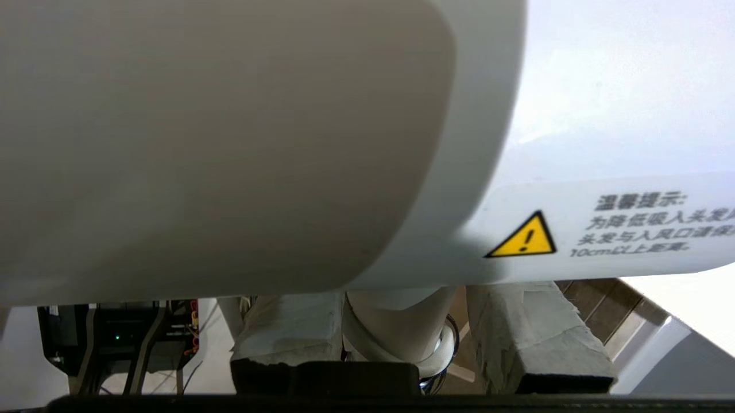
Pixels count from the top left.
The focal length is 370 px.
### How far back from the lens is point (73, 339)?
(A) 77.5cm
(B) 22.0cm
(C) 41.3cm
(A)

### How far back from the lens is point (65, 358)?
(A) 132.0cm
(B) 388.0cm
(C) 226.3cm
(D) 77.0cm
(D)

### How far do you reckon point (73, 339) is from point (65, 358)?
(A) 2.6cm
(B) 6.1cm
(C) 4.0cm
(C)

